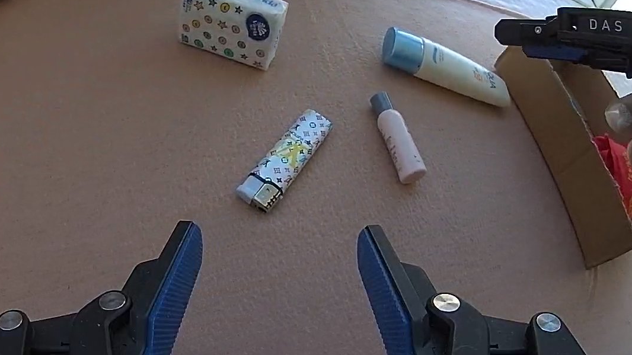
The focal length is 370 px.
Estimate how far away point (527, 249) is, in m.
0.237
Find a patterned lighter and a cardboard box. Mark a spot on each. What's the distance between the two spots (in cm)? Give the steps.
Patterned lighter: at (286, 159), depth ≈ 22.5 cm
Cardboard box: at (546, 92), depth ≈ 28.9 cm
Offset across the image ≈ 26.5 cm
Depth offset = 28.9 - 22.5 = 6.4 cm
Total distance = √(offset across the image² + depth offset²) = √(26.5² + 6.4²) = 27.3 cm
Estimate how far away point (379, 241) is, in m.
0.100
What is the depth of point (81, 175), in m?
0.198
